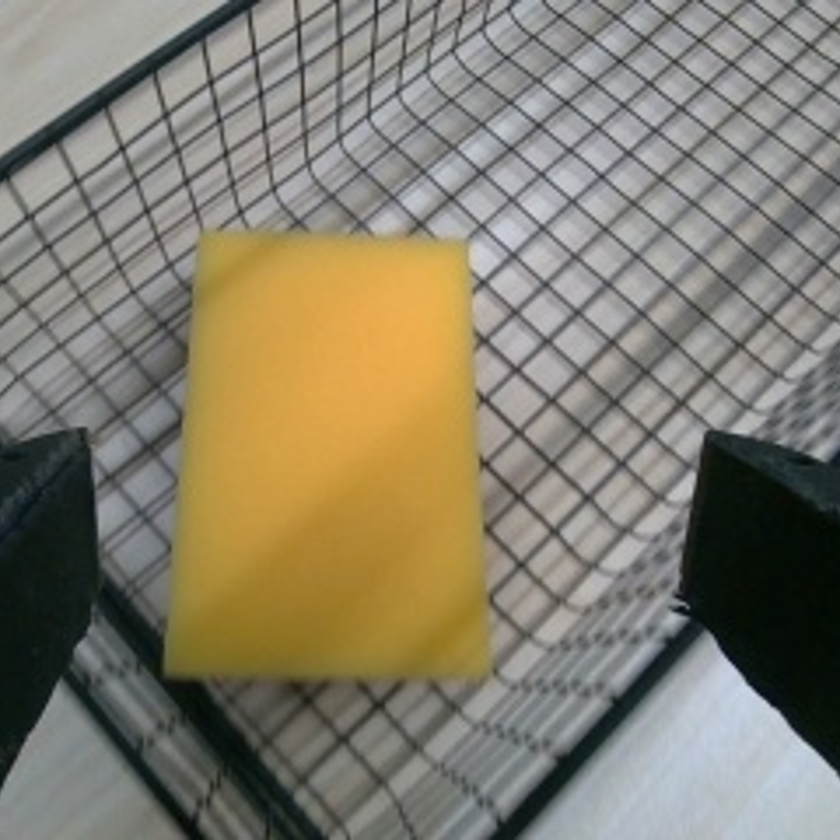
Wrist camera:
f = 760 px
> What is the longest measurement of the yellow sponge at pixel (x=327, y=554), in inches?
approx. 4.0 inches
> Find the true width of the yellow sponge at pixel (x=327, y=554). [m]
approx. 0.064 metres
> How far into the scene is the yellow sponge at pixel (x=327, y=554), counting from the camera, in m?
approx. 0.159 metres
